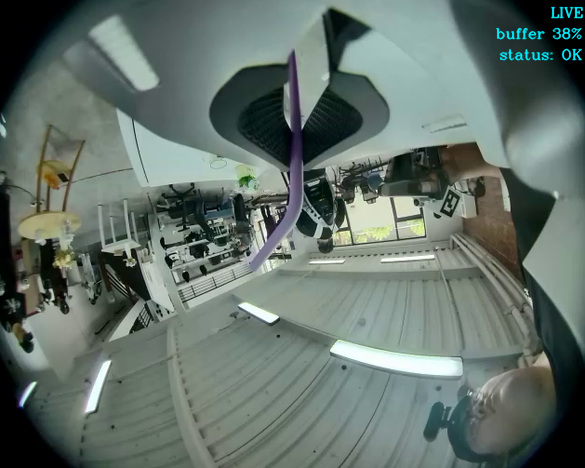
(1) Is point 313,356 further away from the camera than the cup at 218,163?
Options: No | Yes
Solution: Yes
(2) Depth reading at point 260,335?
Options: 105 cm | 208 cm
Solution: 208 cm
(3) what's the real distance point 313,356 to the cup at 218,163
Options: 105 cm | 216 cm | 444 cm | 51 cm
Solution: 216 cm
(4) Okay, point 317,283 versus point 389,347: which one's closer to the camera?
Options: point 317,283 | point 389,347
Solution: point 389,347
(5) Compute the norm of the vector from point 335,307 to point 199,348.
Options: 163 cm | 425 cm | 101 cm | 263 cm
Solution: 263 cm
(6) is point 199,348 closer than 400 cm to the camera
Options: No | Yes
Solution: Yes
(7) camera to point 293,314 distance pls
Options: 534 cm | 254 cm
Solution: 254 cm
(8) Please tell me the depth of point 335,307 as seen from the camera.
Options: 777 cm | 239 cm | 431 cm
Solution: 239 cm
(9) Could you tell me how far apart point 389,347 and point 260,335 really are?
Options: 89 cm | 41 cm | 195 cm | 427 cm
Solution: 195 cm
